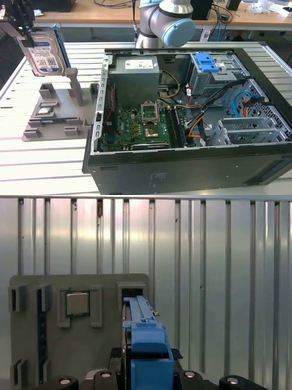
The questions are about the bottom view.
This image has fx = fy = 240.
To fit around the small square chip near x=78, y=303, the fingers should spread 33 millimeters.
Measured from the camera, the disk near x=144, y=345 is 121 millimeters away.
